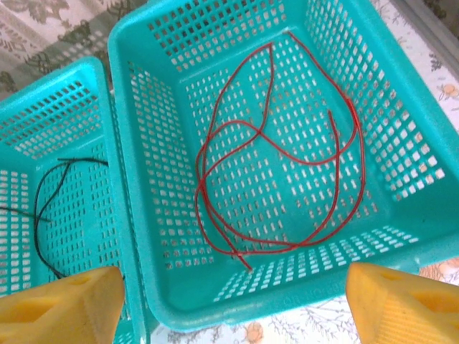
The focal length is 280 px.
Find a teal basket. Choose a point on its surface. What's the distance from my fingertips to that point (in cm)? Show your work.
Where the fingertips would meet: pixel (235, 278), depth ≈ 9.3 cm
Teal basket: pixel (176, 51), depth ≈ 38.3 cm
Forward = object depth − fingertip depth = 38.3 − 9.3 = 29.0 cm
Right of the fingertips ≈ -7.7 cm
Down from the fingertips ≈ -20.0 cm
Total distance = √(forward² + right² + down²) = √(29.0² + (-7.7)² + (-20.0)²) = 36.1 cm
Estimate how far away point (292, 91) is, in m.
0.356
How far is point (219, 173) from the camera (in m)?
0.356
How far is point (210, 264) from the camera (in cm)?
30.5
